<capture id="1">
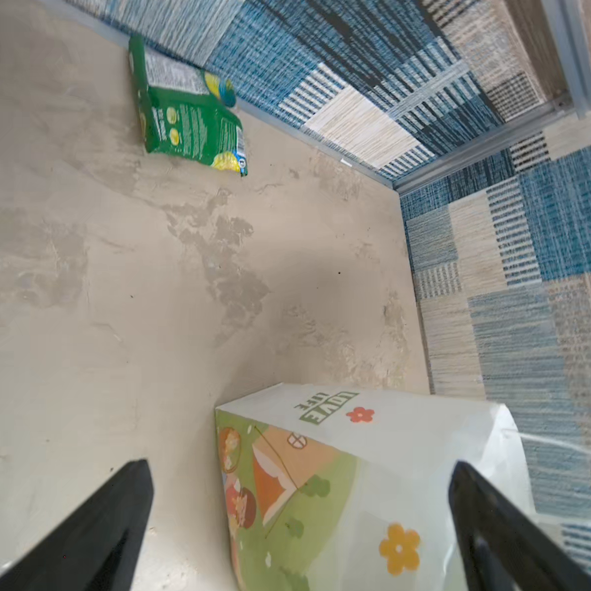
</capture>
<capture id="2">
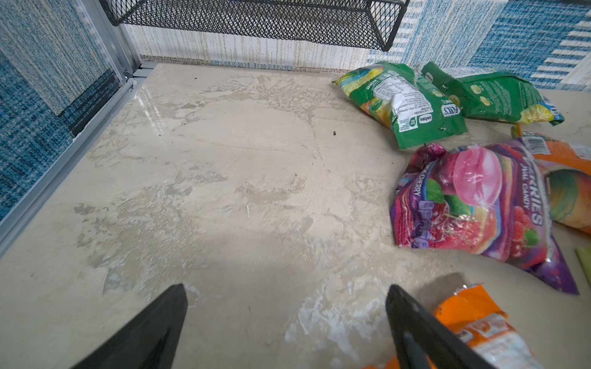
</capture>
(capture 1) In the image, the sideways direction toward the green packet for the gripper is left.
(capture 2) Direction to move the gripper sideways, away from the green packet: left.
